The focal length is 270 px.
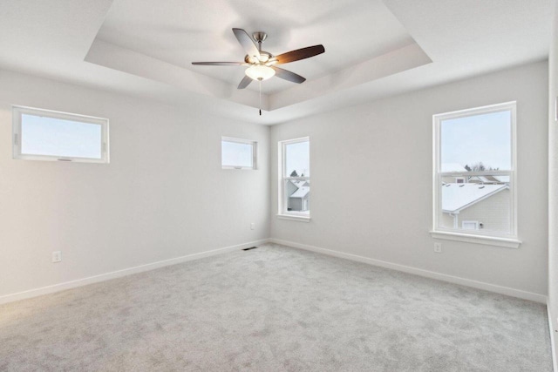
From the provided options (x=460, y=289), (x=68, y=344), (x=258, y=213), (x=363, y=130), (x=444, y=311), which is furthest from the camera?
(x=258, y=213)

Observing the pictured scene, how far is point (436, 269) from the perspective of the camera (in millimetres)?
3398

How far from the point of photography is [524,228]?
2.80m

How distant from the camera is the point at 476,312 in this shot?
2506 millimetres

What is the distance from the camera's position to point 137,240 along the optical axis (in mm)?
3799

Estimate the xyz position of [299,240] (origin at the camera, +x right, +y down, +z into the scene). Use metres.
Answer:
(0.38, 1.01, 5.07)

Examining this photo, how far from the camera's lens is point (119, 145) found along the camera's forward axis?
3.62 meters

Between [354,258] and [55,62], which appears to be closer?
[55,62]

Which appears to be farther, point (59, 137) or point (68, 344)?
point (59, 137)

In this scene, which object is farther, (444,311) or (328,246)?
(328,246)

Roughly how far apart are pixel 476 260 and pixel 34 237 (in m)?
5.00

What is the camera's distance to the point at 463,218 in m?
3.27

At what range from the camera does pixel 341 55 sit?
3.12m

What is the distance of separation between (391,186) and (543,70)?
1.94 metres

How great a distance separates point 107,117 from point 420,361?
417 cm

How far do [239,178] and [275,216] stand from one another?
1117 mm

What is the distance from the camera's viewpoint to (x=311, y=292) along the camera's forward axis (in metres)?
3.00

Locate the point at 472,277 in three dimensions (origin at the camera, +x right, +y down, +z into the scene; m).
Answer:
(2.23, 1.05, 3.11)

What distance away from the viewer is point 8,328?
2314 millimetres

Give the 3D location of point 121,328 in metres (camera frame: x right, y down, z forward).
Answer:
(-1.32, 1.20, 2.28)

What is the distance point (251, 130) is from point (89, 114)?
263cm

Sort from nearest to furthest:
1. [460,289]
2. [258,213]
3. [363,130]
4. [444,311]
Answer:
1. [444,311]
2. [460,289]
3. [363,130]
4. [258,213]

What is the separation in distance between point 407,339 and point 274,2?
286cm
